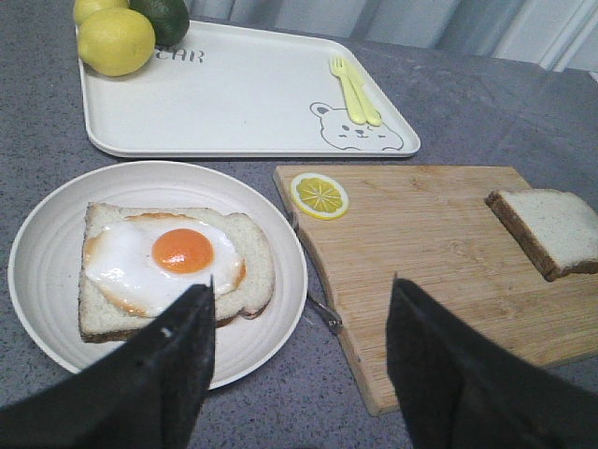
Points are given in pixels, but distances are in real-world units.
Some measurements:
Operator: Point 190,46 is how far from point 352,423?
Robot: Somewhere around 47.6 centimeters.
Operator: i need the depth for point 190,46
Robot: Point 190,46 sits about 58.4 centimeters away.
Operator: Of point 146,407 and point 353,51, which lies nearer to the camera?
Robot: Point 146,407 is closer.
